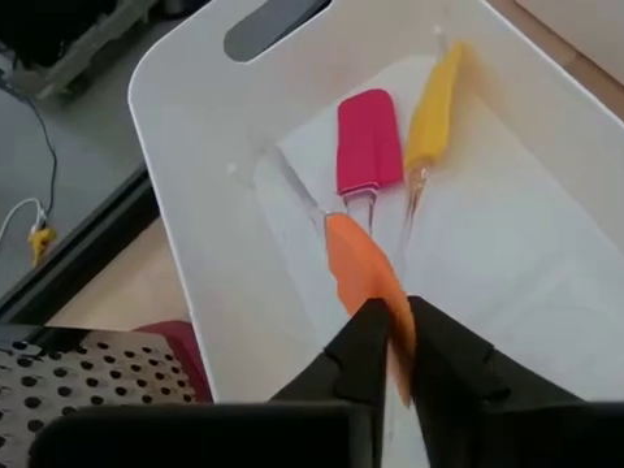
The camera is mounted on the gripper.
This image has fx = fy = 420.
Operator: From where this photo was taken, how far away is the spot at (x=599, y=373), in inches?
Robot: 5.4 inches
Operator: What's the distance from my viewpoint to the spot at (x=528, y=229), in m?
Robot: 0.164 metres
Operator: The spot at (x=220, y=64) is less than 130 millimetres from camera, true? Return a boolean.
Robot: False
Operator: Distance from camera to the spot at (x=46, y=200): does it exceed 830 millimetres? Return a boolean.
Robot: True
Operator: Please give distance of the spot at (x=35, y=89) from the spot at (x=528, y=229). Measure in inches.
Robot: 93.3 inches
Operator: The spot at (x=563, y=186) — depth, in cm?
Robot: 16.3 centimetres
